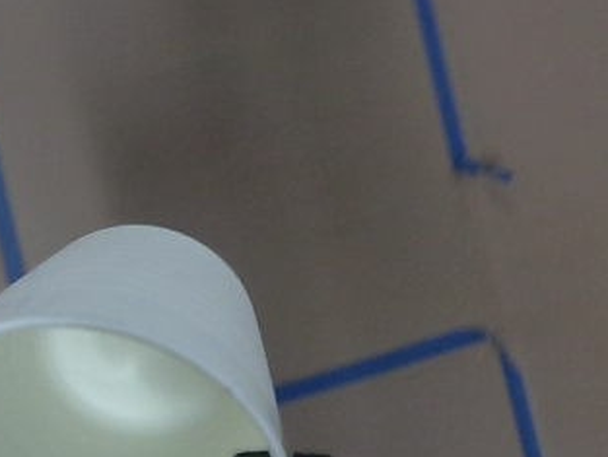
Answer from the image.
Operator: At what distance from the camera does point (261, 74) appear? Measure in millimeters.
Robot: From the lens, point (261, 74) is about 475 mm away.
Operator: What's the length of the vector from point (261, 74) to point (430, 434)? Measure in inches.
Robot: Point (261, 74) and point (430, 434) sit about 8.3 in from each other.
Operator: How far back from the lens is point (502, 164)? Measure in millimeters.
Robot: Measured from the camera, point (502, 164) is 505 mm away.
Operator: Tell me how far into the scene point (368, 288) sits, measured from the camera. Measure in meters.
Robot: Point (368, 288) sits 0.487 m from the camera.
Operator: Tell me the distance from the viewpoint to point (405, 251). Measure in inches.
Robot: Point (405, 251) appears at a camera distance of 19.4 in.
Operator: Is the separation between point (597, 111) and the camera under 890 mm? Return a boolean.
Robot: true
